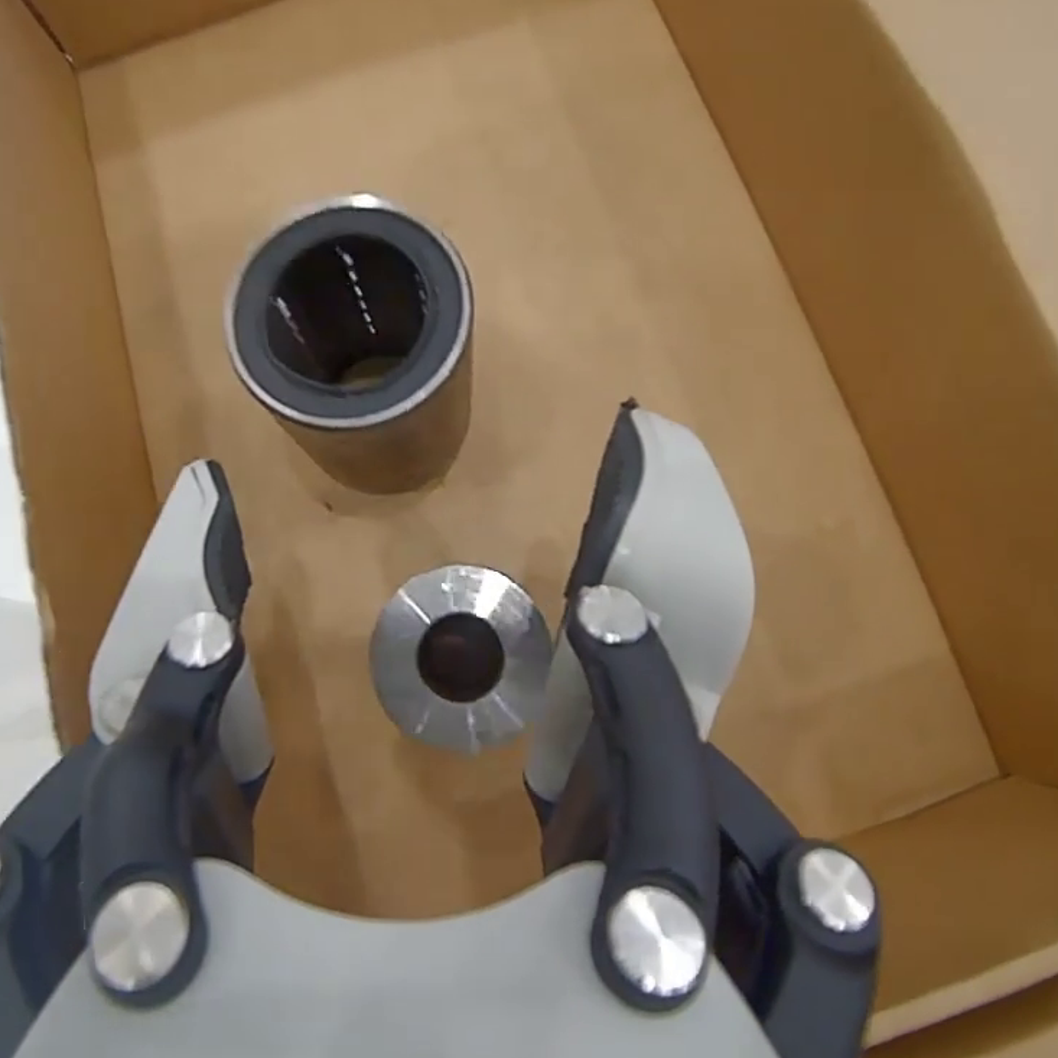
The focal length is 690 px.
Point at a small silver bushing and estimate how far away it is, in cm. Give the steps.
Pixel: (462, 657)
Edges: (441, 747), (478, 566)
Span in pixels = sqrt((478 - 441)**2 + (747 - 566)**2) = 185 px
Real span ~ 3.7 cm
Distance from the camera = focal length * real span / span in pixels = 690 * 3.7 / 185 = 13.8 cm
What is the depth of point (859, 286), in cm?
17.4
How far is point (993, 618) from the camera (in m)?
0.158
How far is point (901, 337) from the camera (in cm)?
16.5
